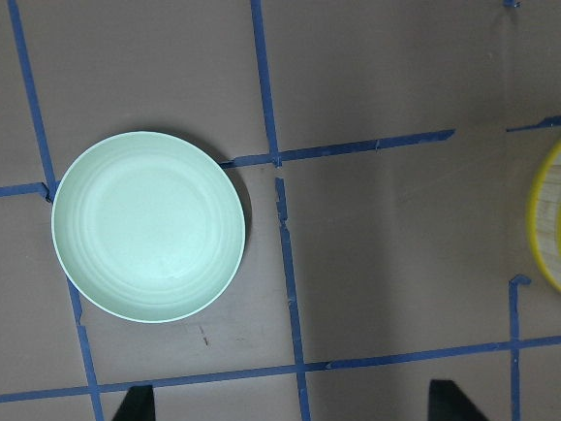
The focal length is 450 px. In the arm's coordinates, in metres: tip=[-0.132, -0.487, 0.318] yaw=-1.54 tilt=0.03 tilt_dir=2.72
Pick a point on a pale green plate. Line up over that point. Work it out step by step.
Pale green plate: pixel (147, 240)
Where the gripper would land: (271, 244)
Error right in the image ≈ -0.134 m
Error up in the image ≈ 0.008 m
Image right, in the arm's axes = (cos(yaw), sin(yaw)) = (cos(-1.54), sin(-1.54)) = (0.031, -1.000)
Image up, in the arm's axes = (-sin(yaw), cos(yaw)) = (1.000, 0.031)
Move = error right * image right + error up * image up = -0.134 * (0.031, -1.000) + 0.008 * (1.000, 0.031) = (0.004, 0.134) m
Goal = tip + move = (-0.132, -0.487) + (0.004, 0.134) = (-0.128, -0.353) m
Distance to move = sqrt(0.004^2 + 0.134^2) = 0.134 m
Lined up to begin with (within 0.02 m)? 0.134 >= 0.02, so no
